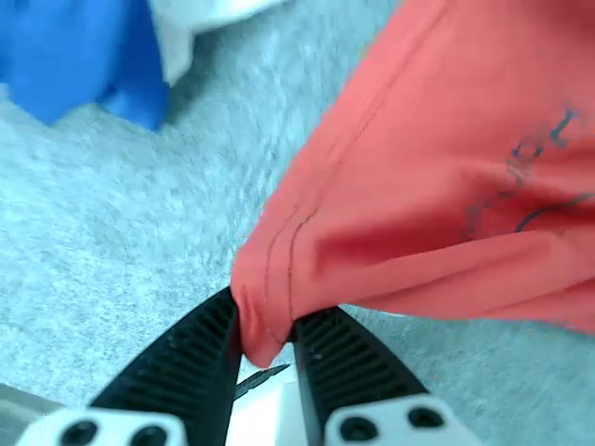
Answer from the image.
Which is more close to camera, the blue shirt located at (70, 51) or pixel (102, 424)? Pixel (102, 424).
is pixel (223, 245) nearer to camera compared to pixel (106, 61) No.
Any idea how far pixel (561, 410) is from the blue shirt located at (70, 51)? Roughly 31.2cm.
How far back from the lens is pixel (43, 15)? The camera is 12.8cm from pixel (43, 15).
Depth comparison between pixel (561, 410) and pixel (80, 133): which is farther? Looks like pixel (561, 410).
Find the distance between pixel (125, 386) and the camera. I'd estimate 8.5cm.
